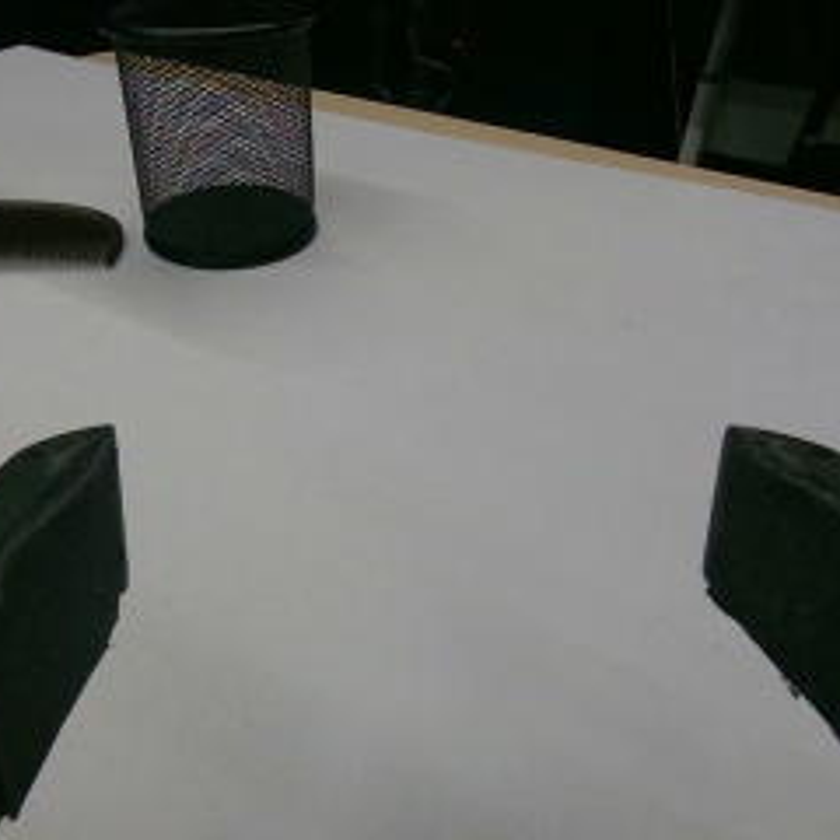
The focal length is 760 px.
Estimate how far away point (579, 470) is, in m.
0.237
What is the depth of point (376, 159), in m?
0.445
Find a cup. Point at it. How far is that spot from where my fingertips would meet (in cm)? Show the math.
Where the fingertips would meet: pixel (412, 463), depth ≈ 11.2 cm
Cup: pixel (211, 54), depth ≈ 28.2 cm
Forward = object depth − fingertip depth = 28.2 − 11.2 = 17.0 cm
Right of the fingertips ≈ -6.1 cm
Down from the fingertips ≈ -14.2 cm
Total distance = √(forward² + right² + down²) = √(17.0² + (-6.1)² + (-14.2)²) = 23.0 cm
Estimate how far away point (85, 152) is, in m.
0.453
